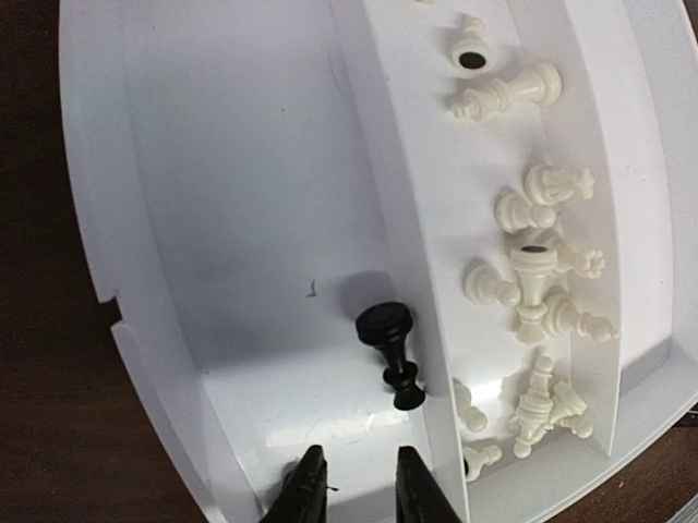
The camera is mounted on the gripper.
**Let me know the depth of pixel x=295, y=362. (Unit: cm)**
12.4cm.

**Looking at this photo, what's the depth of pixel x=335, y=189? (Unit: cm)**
11.9cm.

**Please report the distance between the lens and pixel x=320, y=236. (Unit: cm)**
12.0cm.

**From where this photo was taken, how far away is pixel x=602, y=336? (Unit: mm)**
118mm.

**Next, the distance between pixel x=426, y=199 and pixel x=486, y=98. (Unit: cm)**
4.5cm.

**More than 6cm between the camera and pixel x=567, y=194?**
Yes.

